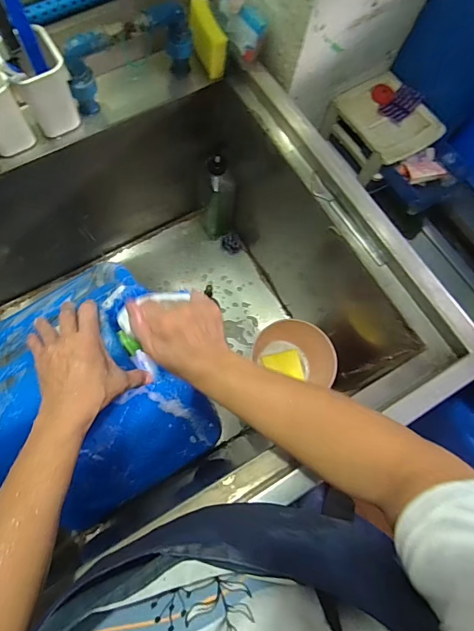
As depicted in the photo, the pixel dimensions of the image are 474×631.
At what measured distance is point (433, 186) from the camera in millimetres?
719

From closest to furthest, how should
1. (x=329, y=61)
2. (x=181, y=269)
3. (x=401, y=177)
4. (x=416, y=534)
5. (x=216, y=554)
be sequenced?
(x=216, y=554) → (x=416, y=534) → (x=329, y=61) → (x=401, y=177) → (x=181, y=269)

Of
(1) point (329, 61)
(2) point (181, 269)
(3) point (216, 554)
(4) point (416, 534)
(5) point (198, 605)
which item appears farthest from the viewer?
(2) point (181, 269)

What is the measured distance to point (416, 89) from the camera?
71.5 cm

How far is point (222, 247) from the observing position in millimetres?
952

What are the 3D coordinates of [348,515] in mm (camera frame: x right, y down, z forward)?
(116, 213, 450)

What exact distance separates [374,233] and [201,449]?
1.479 ft

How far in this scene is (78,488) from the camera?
555mm

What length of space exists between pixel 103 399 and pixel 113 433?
0.129 m

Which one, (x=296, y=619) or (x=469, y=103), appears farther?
(x=469, y=103)

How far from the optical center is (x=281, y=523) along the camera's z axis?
0.872 feet

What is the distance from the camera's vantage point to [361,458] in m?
0.339

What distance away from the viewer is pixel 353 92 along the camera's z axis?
27.87 inches

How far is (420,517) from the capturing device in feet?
0.883

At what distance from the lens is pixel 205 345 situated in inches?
15.85

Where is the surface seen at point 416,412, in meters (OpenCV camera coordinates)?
(0.198, 0.105, 0.466)

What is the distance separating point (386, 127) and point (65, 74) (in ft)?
1.771

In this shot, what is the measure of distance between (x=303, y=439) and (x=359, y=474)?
5.0 cm

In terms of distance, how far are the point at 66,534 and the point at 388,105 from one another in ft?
2.955

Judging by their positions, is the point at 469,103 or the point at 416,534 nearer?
the point at 416,534

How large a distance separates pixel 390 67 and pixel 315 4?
1.081 feet

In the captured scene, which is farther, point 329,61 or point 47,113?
point 329,61

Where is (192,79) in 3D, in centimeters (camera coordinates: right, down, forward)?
(-7.9, -40.4, 62.3)
